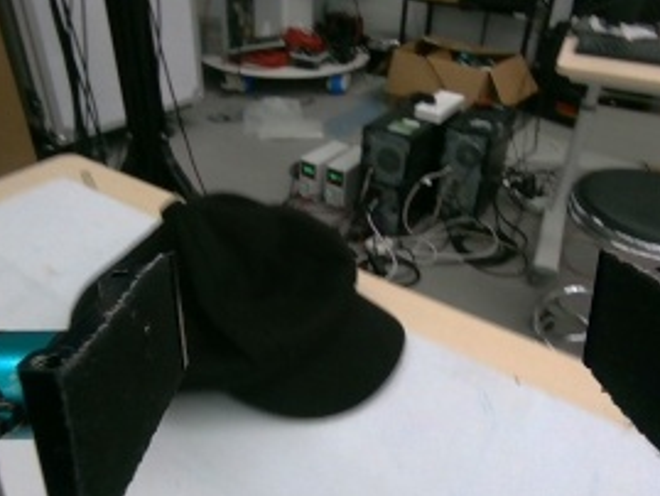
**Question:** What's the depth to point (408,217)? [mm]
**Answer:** 1753 millimeters

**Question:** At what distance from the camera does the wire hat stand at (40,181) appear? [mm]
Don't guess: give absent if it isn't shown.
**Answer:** absent

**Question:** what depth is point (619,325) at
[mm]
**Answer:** 92 millimeters

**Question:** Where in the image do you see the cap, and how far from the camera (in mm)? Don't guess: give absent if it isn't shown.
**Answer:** (283,310), 383 millimeters

